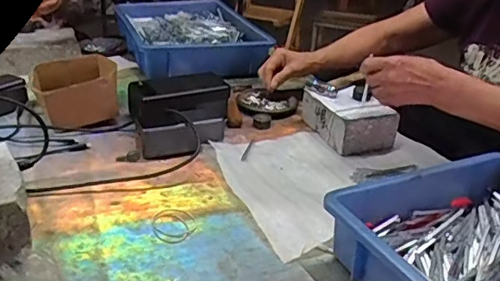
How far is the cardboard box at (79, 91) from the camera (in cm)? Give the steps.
Edges: (31, 88), (117, 88)
Actual size ≈ 14.7 cm
Size in the image = 117 - 31 = 86 px
Focal length ≈ 520 px
Distance = focal length · actual size / size in the image = 520 · 14.7 / 86 = 88.9 cm
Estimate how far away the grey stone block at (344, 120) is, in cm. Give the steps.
Edges: (302, 118), (399, 118)
Actual size ≈ 16.5 cm
Size in the image = 399 - 302 = 97 px
Distance = focal length · actual size / size in the image = 520 · 16.5 / 97 = 88.5 cm
